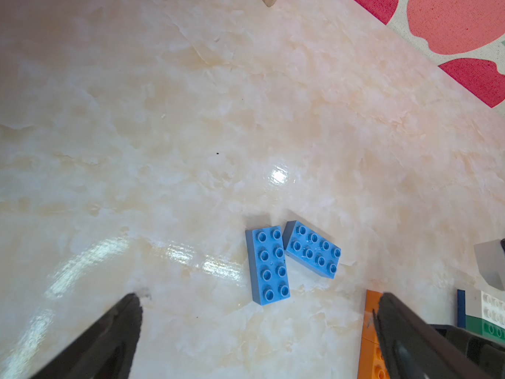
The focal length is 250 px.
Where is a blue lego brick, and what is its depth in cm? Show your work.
Position in the image: (269, 286)
Opposite edges: (249, 268), (284, 263)
Size in the image = √((284 − 249)² + (268 − 263)²) = 35 px
Actual size ≈ 3.5 cm
Depth = focal length × actual size / size in the image = 250 × 3.5 / 35 = 25.0 cm
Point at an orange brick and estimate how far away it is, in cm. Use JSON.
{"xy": [367, 312], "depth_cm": 28.8}
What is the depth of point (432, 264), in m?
0.35
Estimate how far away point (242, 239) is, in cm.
25.2
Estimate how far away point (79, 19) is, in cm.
24.0
